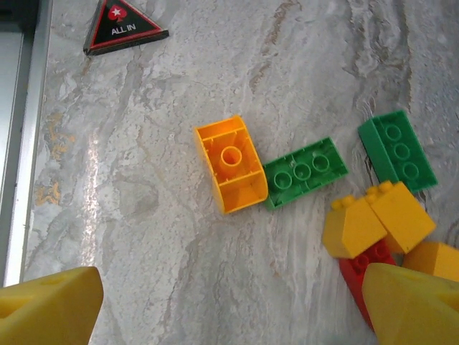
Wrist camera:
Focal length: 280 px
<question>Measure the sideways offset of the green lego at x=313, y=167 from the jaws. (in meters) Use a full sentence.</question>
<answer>The left-right offset of the green lego at x=313, y=167 with respect to the end effector is 0.059 m right.</answer>
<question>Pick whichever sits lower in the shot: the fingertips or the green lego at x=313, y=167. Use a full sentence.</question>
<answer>In the shot, the fingertips appear lower than the green lego at x=313, y=167.</answer>
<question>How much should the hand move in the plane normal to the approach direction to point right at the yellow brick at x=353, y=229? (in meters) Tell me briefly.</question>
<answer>Shift 0.080 m right and 0.041 m down.</answer>
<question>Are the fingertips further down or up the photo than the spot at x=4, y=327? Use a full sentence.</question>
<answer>The fingertips are further up in the photo.</answer>
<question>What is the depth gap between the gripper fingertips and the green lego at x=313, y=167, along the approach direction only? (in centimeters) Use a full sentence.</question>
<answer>The gripper's remaining advance to be level with the green lego at x=313, y=167 is 11.6 cm.</answer>
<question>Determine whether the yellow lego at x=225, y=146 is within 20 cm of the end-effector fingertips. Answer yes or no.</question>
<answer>yes</answer>
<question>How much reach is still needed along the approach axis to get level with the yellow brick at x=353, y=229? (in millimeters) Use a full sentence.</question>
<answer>The yellow brick at x=353, y=229 lies ahead of the gripper tips, along the gripper axis, by 81 mm.</answer>
